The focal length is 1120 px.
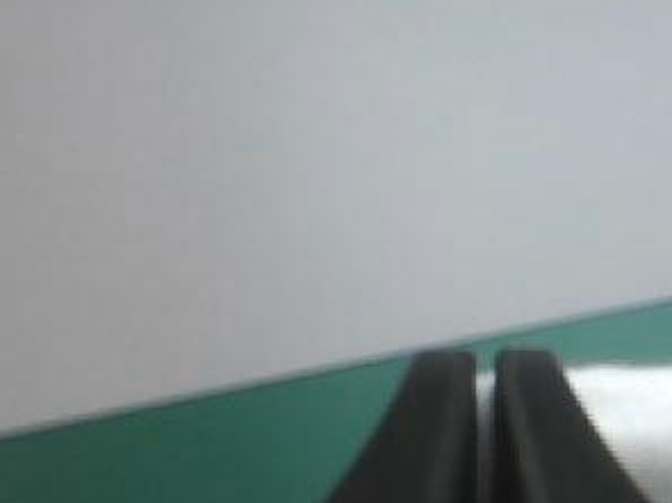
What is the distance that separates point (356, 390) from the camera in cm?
60.6

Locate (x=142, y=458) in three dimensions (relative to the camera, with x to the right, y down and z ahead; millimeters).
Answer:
(-95, 102, 598)

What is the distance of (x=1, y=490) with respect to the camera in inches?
23.54

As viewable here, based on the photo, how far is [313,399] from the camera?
0.61m

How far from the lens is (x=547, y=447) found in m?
0.09

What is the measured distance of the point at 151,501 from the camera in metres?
0.58

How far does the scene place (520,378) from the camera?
0.11m

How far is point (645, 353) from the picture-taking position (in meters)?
0.59

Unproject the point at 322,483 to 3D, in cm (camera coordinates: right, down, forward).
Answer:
(-0.5, 11.3, 57.4)

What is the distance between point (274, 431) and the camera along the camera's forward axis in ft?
1.96

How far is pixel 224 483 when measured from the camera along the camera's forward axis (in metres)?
0.58
